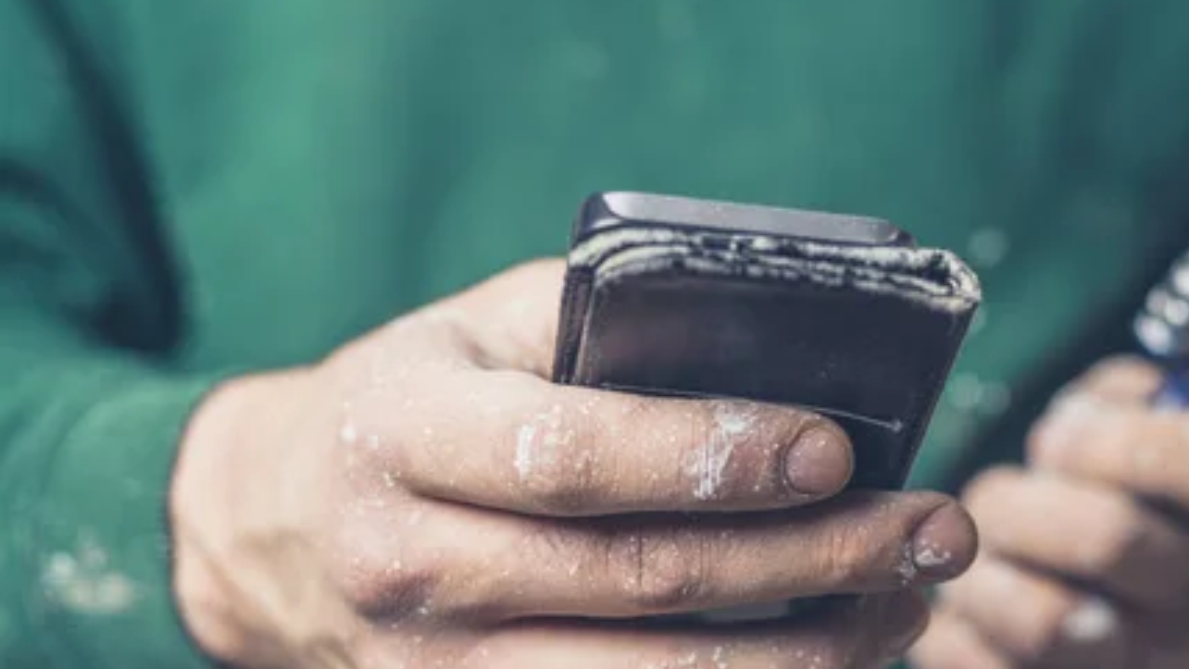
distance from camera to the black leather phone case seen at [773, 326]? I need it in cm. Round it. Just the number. 50
